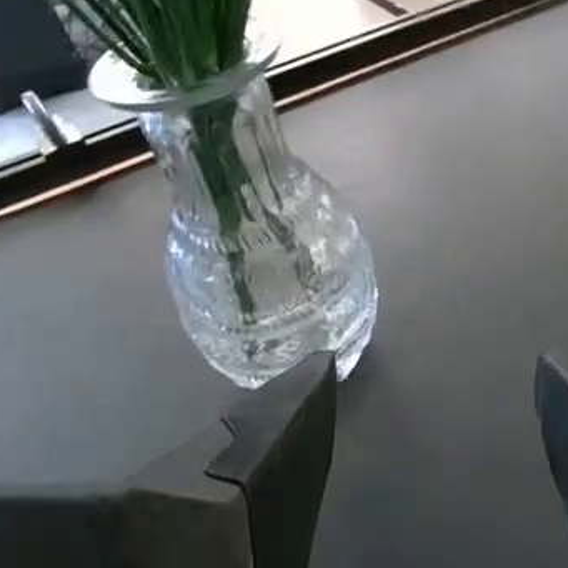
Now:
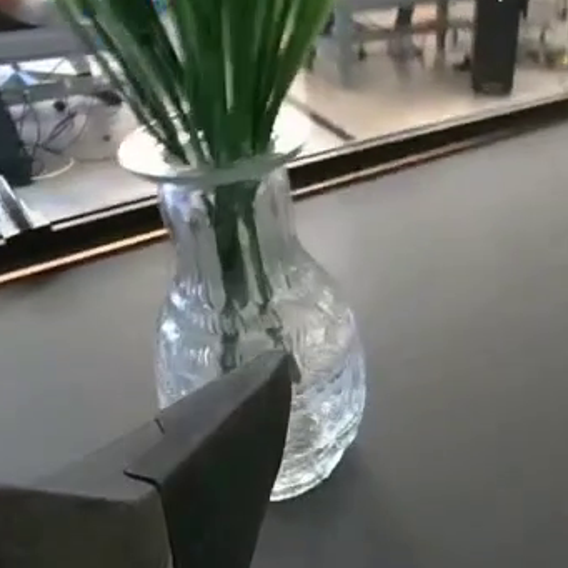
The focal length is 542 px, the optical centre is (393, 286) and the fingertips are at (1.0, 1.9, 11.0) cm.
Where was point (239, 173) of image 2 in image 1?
[211, 92]
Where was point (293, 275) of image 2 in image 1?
[286, 189]
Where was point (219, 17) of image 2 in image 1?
out of view
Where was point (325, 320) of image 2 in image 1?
[324, 231]
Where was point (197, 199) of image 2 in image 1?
[172, 123]
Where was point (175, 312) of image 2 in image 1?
[179, 234]
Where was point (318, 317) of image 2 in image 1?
[317, 229]
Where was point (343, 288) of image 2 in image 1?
[359, 189]
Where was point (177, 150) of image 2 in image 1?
[150, 72]
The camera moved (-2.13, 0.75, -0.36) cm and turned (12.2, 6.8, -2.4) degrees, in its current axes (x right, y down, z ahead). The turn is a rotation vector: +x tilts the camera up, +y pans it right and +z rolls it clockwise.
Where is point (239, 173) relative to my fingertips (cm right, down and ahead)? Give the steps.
In image 1: (211, 92)
Lens distortion: small
With the camera's turn undone = (211, 92) rotated by (-12.2, -6.8, 2.4) degrees = (154, 200)
Parallax in x = 154 - 239 = -85 px
Pixels from centre = 154 - 393 = -239 px
Depth = (focal length × move right - pixels from centre × move ahead) / parallax = (542 × (-2.13) - (-239) × (-0.36)) / (-85) = (-1154.46 - 86.04) / (-85) = -1240.5 / (-85) = 14.6 cm
Right of the camera = (x - centre x) × depth / focal length = (239 - 393) × 14.6 / 542 = -4.1 cm
Down from the camera = (y - centre y) × depth / focal length = (173 - 286) × 14.6 / 542 = -3.0 cm
Offset = (right, down, depth) - fingertips = (-4.1, -3.0, 14.6) - (1.0, 1.9, 11.0) = (-5.1, -4.9, 3.6) cm
If I closed now, would that point be between the fingertips? no
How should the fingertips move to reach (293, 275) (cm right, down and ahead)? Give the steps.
In image 1: (286, 189)
Lens distortion: small
With the camera's turn undone = (286, 189) rotated by (-12.2, -6.8, 2.4) degrees = (221, 299)
Parallax in x = 221 - 293 = -72 px
Pixels from centre = 221 - 393 = -172 px
Depth = (focal length × move right - pixels from centre × move ahead) / parallax = (542 × (-2.13) - (-172) × (-0.36)) / (-72) = (-1154.46 - 61.92) / (-72) = -1216.38 / (-72) = 16.9 cm
Right of the camera = (x - centre x) × depth / focal length = (293 - 393) × 16.9 / 542 = -3.1 cm
Down from the camera = (y - centre y) × depth / focal length = (275 - 286) × 16.9 / 542 = -0.3 cm
Offset = (right, down, depth) - fingertips = (-3.1, -0.3, 16.9) - (1.0, 1.9, 11.0) = (-4.1, -2.2, 5.9) cm
If I closed now, would that point be between the fingertips? no
